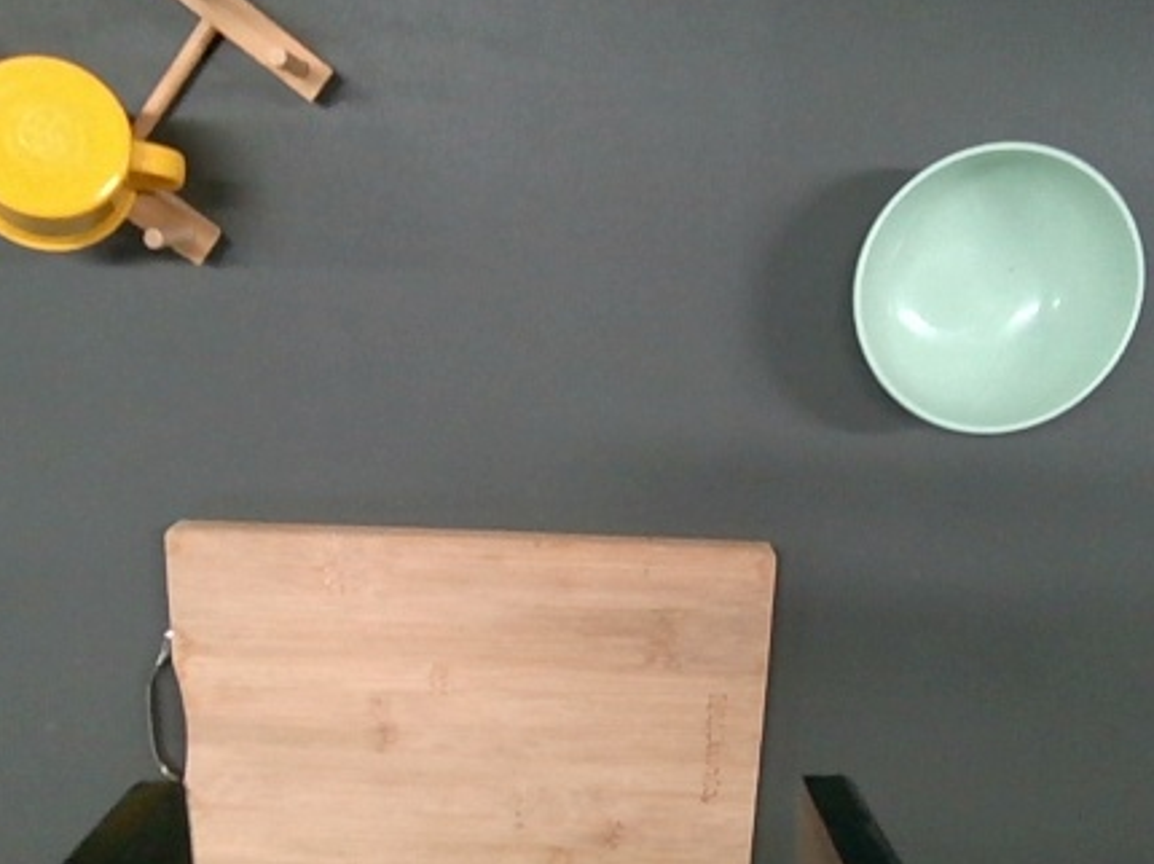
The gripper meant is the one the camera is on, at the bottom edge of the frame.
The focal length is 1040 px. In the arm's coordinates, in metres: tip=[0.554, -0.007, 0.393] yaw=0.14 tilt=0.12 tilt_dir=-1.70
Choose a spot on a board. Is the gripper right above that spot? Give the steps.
Board: at (470, 720)
Where the gripper would land: (569, 413)
Error right in the image ~ -0.058 m
Error up in the image ~ -0.173 m
Image right, in the arm's axes = (cos(yaw), sin(yaw)) = (cos(0.14), sin(0.14)) = (0.990, 0.140)
Image up, in the arm's axes = (-sin(yaw), cos(yaw)) = (-0.140, 0.990)
Move = error right * image right + error up * image up = -0.058 * (0.990, 0.140) + (-0.173) * (-0.140, 0.990) = (-0.033, -0.179) m
New position = tip + move = (0.554, -0.007) + (-0.033, -0.179) = (0.521, -0.186) m
Length of the move = sqrt((-0.033)**2 + (-0.179)**2) = 0.182 m
Lined up (within 0.02 m)? 0.182 >= 0.02, so no
